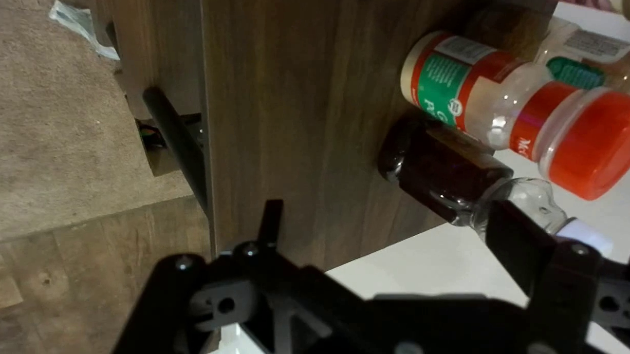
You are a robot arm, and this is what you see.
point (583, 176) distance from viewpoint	7in
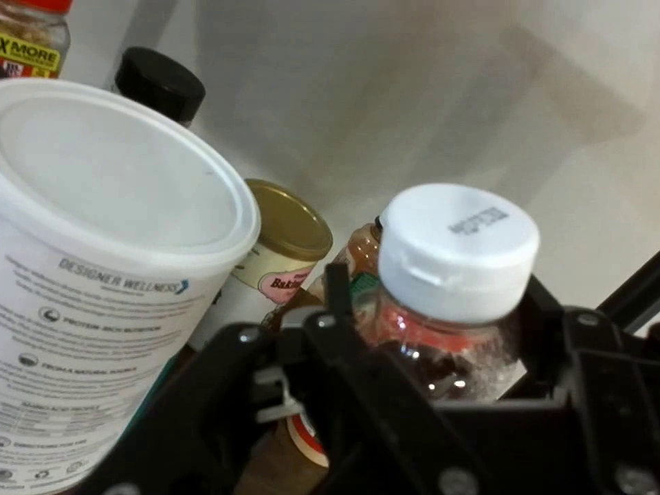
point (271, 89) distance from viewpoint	20in
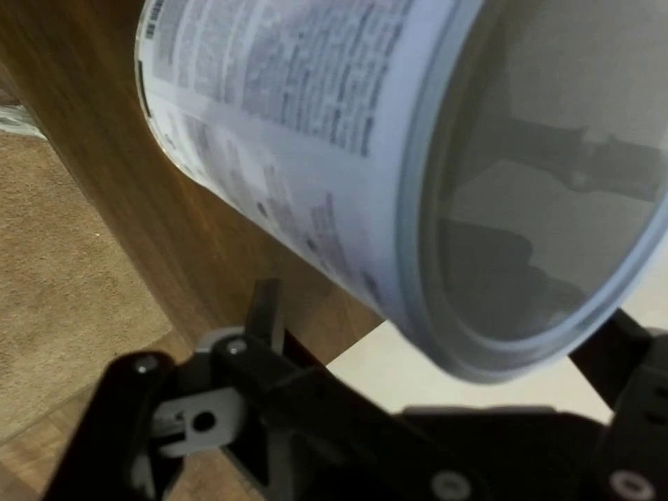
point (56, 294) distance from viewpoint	52in
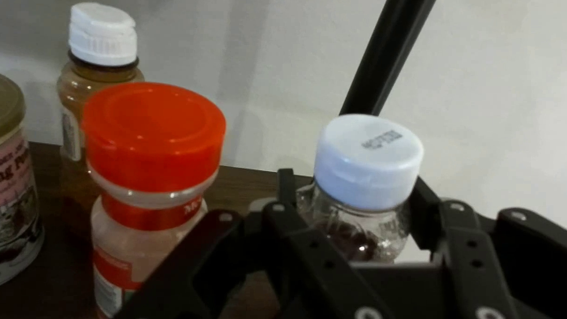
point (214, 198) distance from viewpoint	12in
